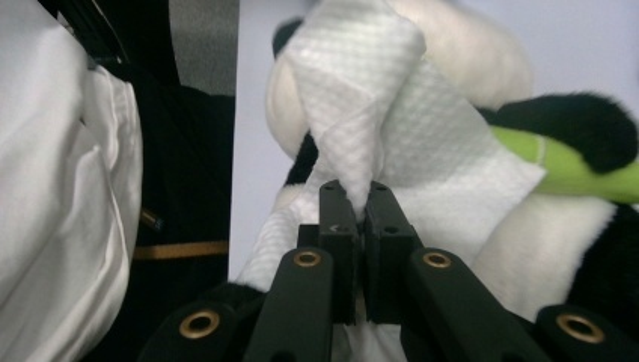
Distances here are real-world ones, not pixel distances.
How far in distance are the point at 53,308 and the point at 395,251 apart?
26.7cm

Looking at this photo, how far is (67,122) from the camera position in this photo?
0.245 m

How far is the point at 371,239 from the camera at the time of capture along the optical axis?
0.265 feet

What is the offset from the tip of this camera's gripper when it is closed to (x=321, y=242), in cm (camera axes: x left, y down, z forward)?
(0.8, 0.8, -3.6)

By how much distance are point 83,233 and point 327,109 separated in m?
0.223

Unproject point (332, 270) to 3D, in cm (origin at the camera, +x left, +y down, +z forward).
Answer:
(-0.3, 1.8, 6.6)

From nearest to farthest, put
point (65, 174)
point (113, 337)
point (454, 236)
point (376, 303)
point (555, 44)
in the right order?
point (376, 303), point (454, 236), point (65, 174), point (113, 337), point (555, 44)

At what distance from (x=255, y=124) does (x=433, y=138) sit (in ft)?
0.535

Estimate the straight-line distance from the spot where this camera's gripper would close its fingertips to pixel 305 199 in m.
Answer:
0.018

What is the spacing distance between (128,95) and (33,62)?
68 mm

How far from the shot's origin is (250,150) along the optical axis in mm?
240

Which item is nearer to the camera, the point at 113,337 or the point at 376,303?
the point at 376,303

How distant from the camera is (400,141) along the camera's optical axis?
0.392 ft

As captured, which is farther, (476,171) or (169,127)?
(169,127)

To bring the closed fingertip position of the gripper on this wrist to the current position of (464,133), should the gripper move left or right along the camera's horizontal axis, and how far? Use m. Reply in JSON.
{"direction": "right", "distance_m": 0.045}

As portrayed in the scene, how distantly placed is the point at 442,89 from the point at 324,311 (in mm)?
91

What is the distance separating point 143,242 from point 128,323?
68 millimetres

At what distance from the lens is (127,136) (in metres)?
0.286

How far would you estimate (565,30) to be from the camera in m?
0.299

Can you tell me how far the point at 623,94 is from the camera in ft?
0.855

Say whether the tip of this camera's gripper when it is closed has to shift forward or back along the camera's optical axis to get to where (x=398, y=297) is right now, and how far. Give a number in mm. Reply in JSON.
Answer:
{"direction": "back", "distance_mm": 37}

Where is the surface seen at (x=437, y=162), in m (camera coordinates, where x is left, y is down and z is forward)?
(-0.045, -0.007, 0.124)

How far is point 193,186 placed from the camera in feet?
1.049

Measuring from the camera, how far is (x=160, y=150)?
0.314 metres

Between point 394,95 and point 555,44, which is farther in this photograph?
point 555,44

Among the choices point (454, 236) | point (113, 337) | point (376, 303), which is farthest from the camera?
point (113, 337)

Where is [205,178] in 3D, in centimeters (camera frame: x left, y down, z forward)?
(11.2, -0.2, 32.4)
